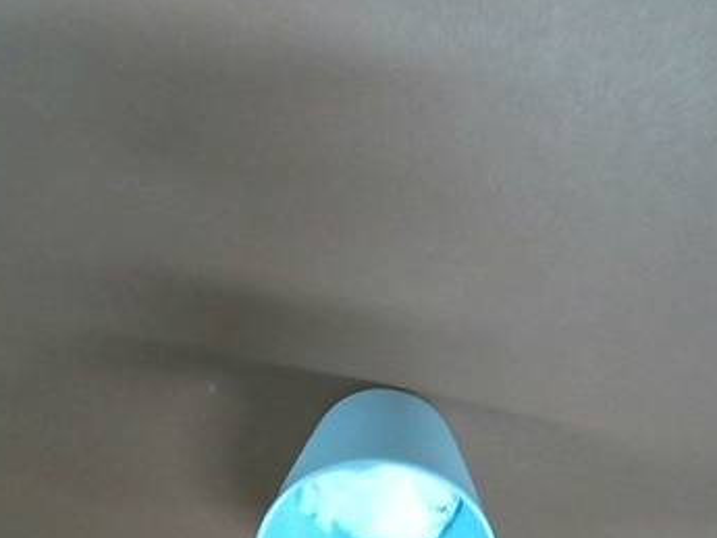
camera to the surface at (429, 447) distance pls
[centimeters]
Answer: The surface at (429, 447) sits about 25.6 cm away.
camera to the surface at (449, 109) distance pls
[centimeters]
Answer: The surface at (449, 109) sits about 27.8 cm away.
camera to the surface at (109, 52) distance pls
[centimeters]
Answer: The surface at (109, 52) sits about 28.1 cm away.
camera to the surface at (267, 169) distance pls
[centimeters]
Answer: The surface at (267, 169) sits about 28.7 cm away.
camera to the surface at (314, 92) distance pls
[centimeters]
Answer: The surface at (314, 92) sits about 28.0 cm away.
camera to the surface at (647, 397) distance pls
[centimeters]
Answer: The surface at (647, 397) sits about 30.0 cm away.
